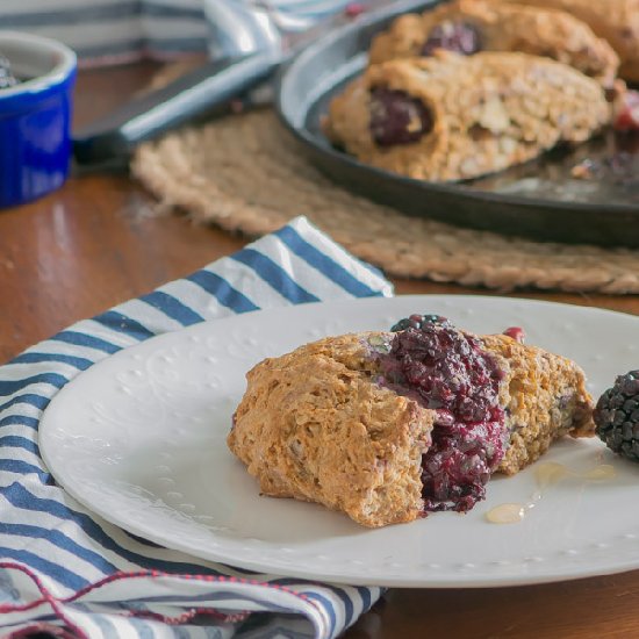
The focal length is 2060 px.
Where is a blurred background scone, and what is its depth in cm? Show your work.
Location: (464, 114)
Edge pixels: (324, 123), (605, 102)
Apparent size = √((605 − 324)² + (123 − 102)²) = 282 px
Actual size ≈ 10.8 cm
Distance = focal length × actual size / apparent size = 2060 × 10.8 / 282 = 78.9 cm
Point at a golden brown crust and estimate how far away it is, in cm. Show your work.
Location: (381, 426)
Edge pixels: (228, 440), (590, 399)
Apparent size = √((590 − 228)² + (440 − 399)²) = 364 px
Actual size ≈ 9.7 cm
Distance = focal length × actual size / apparent size = 2060 × 9.7 / 364 = 54.9 cm
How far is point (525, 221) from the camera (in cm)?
72.4
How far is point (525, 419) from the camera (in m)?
0.56
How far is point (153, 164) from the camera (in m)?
0.82
